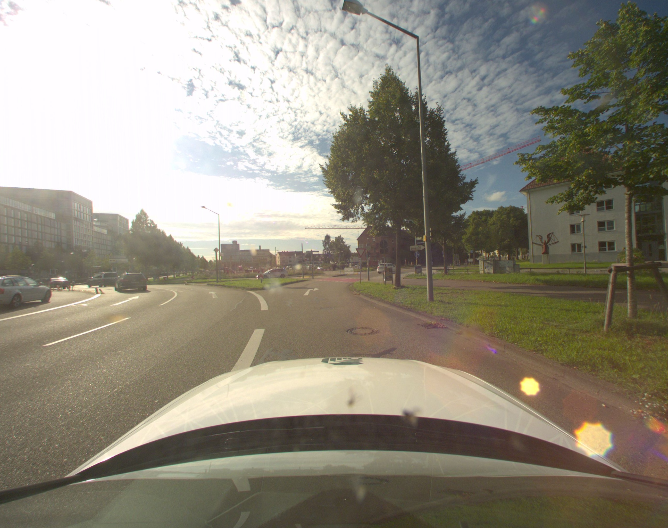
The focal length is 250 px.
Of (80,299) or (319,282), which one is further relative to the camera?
(319,282)

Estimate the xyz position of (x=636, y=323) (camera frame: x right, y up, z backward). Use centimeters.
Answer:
(511, -103, -429)

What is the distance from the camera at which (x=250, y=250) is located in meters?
21.9

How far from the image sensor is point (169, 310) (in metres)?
9.77

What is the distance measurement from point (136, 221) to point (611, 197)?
80.5 meters

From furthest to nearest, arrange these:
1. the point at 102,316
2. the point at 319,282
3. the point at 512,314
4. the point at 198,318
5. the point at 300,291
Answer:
the point at 319,282, the point at 300,291, the point at 102,316, the point at 198,318, the point at 512,314

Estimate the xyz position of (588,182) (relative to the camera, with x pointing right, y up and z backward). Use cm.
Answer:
(450, 142, -451)

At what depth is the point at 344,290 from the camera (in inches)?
604

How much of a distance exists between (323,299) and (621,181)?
31.3ft

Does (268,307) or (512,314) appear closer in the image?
(512,314)

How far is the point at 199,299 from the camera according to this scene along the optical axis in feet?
42.2

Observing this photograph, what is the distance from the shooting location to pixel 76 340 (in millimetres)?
5539

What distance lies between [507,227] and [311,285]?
69272 mm

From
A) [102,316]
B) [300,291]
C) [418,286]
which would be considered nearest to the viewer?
[102,316]

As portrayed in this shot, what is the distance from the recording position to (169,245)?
177 feet

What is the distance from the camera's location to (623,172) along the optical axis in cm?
426

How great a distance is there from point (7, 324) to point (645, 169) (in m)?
15.9

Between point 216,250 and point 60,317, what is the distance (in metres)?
19.2

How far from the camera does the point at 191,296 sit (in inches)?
573

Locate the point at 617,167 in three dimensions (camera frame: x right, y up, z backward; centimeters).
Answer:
(471, 158, -423)

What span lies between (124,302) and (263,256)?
36.2 feet

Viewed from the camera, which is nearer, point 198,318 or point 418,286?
point 198,318

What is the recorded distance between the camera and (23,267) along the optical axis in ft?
172
